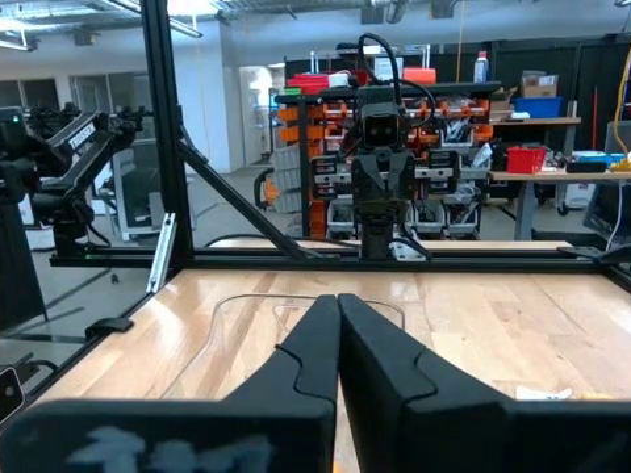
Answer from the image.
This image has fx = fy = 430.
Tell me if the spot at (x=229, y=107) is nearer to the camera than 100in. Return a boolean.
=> false
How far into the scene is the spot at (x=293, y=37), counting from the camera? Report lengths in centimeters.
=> 498cm
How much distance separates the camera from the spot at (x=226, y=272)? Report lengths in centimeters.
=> 77cm
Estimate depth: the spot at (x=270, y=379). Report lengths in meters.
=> 0.06m
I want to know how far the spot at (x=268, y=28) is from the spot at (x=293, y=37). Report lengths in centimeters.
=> 31cm
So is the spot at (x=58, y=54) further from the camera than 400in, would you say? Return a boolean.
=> false
